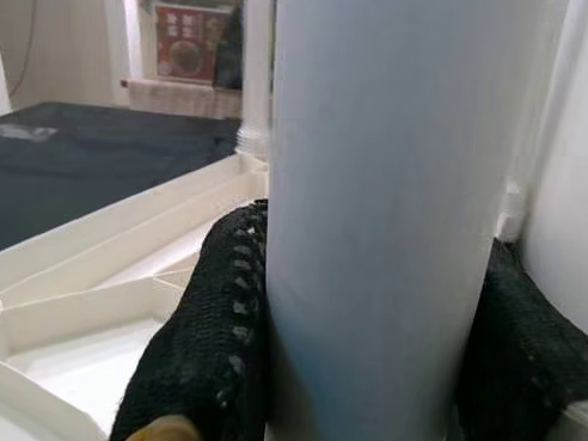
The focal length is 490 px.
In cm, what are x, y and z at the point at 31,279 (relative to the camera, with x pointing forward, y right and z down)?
(32.6, -17.4, 3.9)

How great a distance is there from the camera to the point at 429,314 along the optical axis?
6.1cm

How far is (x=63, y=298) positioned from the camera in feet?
1.077

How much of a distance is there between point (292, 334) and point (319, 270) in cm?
1.1

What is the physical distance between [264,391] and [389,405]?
1.7cm

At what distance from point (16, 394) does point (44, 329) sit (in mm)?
71

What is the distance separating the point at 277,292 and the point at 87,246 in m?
0.369

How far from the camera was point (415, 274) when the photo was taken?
0.058m

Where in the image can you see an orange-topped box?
(193,17)

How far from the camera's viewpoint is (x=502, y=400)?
6.4 cm

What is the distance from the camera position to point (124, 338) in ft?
1.027

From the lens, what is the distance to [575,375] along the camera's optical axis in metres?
0.056

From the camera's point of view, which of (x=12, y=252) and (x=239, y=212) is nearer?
(x=239, y=212)

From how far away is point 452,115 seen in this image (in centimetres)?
5.4

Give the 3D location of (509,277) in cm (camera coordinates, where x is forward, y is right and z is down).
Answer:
(6.9, 3.1, 0.8)

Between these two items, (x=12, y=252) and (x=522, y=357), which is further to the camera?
(x=12, y=252)

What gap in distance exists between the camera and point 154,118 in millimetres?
859

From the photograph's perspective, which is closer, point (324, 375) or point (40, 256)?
point (324, 375)
